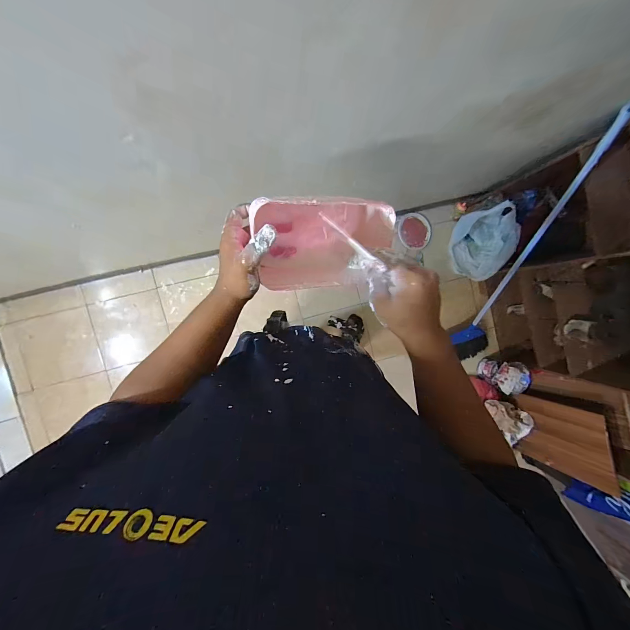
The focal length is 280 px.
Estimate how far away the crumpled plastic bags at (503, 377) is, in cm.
132.6
